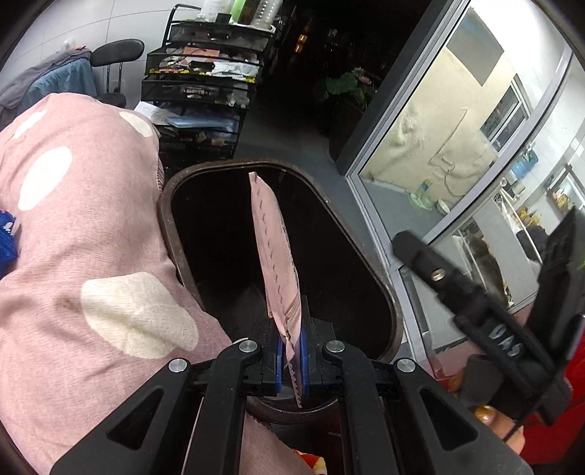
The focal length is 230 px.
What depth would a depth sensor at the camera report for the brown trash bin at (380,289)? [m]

0.257 meters

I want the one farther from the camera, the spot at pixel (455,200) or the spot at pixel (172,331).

The spot at pixel (455,200)

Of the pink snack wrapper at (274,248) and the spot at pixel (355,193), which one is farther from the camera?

The spot at pixel (355,193)

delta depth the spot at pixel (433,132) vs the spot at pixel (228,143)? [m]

0.706 meters

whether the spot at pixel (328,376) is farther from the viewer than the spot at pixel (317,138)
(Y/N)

N

